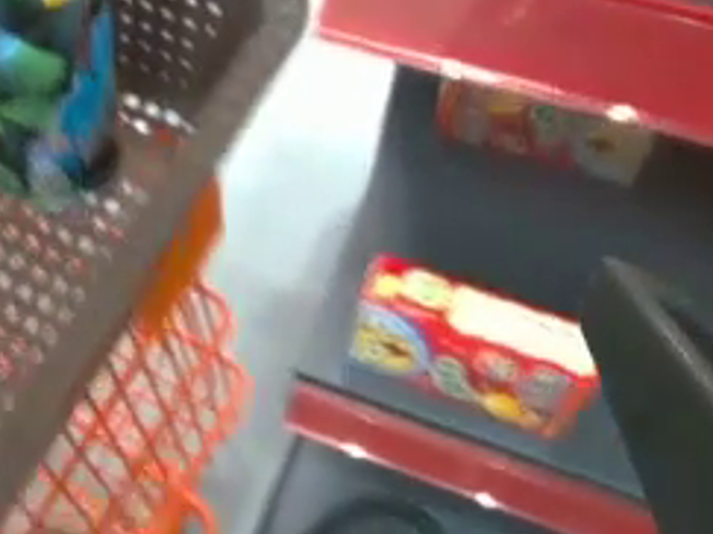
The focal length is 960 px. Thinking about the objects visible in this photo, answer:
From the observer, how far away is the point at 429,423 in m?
0.711

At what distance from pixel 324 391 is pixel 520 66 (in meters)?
0.399

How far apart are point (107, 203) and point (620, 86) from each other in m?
0.210

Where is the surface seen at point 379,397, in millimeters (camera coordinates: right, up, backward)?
(15, -92, -713)

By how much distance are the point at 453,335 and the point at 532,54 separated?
312 mm

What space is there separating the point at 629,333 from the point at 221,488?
1.004m

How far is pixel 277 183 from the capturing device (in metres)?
1.284

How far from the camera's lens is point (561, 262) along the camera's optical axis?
784 mm

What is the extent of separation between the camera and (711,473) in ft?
0.351

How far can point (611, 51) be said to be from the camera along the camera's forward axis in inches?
13.87

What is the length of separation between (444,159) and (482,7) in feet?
1.538

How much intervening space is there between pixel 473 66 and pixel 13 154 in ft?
0.591

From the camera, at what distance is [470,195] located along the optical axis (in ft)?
2.645

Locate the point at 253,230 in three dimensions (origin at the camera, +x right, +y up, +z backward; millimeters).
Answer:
(-130, 48, -1249)

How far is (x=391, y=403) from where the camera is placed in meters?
0.713

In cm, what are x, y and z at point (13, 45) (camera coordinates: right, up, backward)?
(-12.0, 7.9, -33.3)

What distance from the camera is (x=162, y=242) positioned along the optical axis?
34.5 centimetres

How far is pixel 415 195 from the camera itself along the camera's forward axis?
2.629 feet
